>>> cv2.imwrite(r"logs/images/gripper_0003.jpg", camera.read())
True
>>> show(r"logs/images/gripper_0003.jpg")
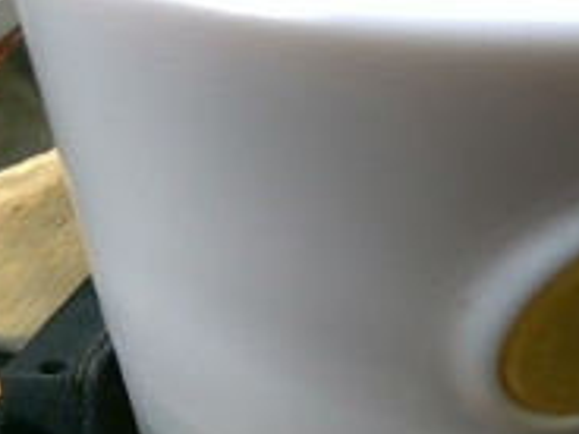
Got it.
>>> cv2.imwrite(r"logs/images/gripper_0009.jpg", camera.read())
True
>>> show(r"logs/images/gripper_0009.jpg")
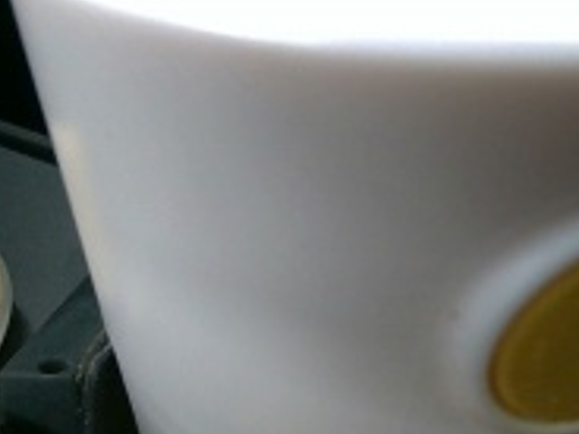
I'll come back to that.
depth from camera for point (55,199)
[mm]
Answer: 224 millimetres
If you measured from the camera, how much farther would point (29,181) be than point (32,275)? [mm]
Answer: 32 millimetres
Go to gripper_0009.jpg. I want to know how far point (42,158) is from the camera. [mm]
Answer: 240 millimetres
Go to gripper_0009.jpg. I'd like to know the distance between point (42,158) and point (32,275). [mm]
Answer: 55 millimetres
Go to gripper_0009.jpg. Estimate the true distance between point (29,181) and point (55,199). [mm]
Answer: 16 millimetres
